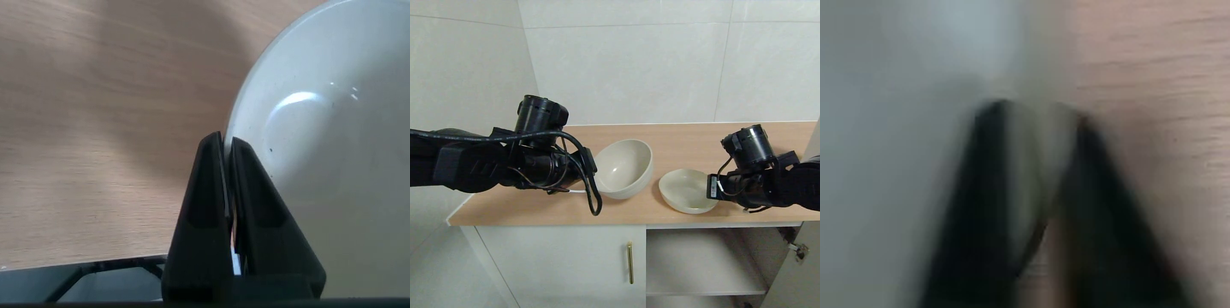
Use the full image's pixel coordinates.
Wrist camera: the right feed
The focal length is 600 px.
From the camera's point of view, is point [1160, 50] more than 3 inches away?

Yes.

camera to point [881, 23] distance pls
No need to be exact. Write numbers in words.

Six inches.

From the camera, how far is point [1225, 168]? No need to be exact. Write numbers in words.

Five inches.

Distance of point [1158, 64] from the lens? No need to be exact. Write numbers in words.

Six inches.

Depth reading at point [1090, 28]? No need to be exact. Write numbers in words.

Six inches.

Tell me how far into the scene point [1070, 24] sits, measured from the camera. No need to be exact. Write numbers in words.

Six inches.

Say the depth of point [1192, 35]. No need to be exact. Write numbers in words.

Six inches.

